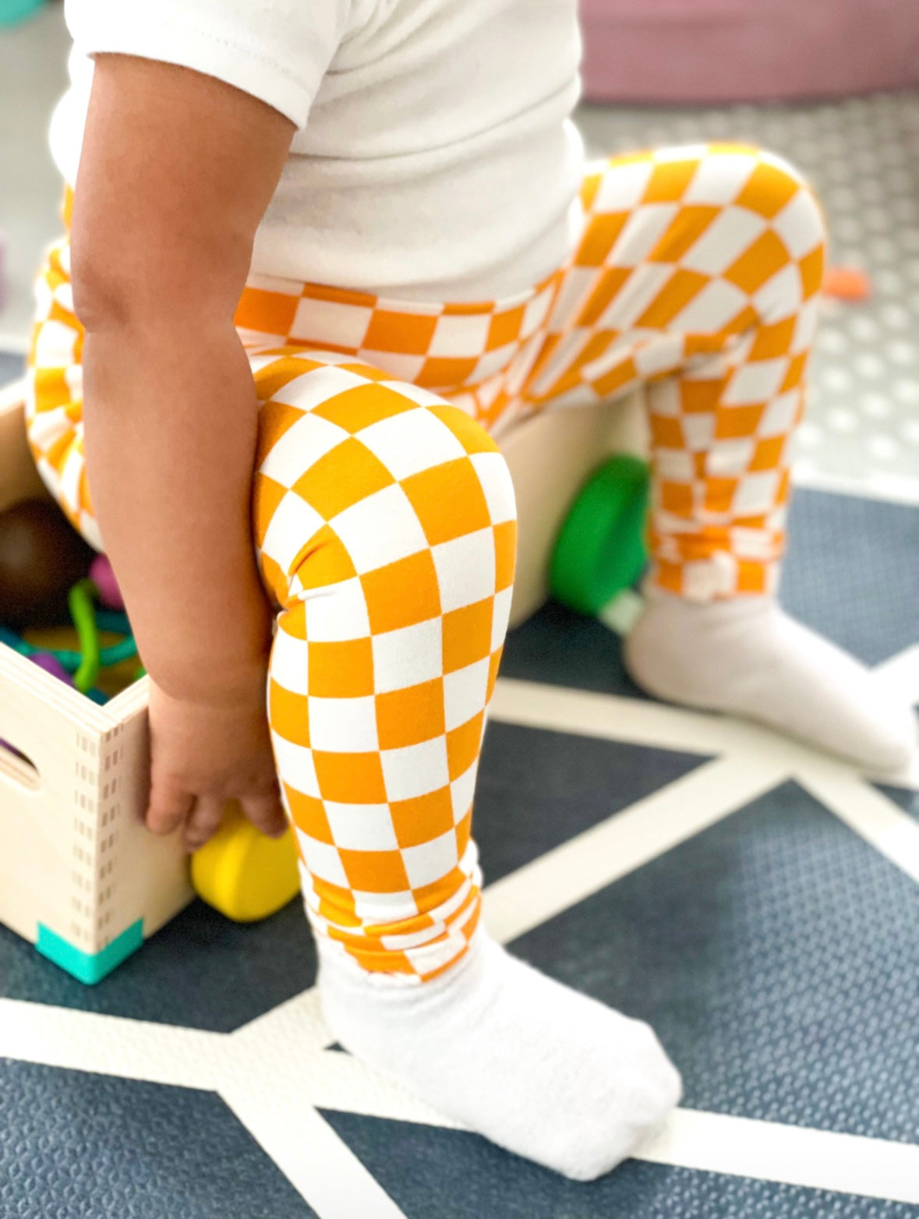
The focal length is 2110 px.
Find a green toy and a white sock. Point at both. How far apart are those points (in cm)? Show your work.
Green toy: pixel (603, 536), depth ≈ 81.5 cm
White sock: pixel (510, 1054), depth ≈ 63.2 cm
Offset in the image plane ≈ 16.6 cm
Depth offset = 81.5 - 63.2 = 18.3 cm
Distance = sqrt(offset in the image plane^2 + depth offset^2) = sqrt(16.6^2 + 18.3^2) = 24.7 cm
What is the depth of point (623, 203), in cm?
70.6
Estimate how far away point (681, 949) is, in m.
0.710
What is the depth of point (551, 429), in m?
0.771
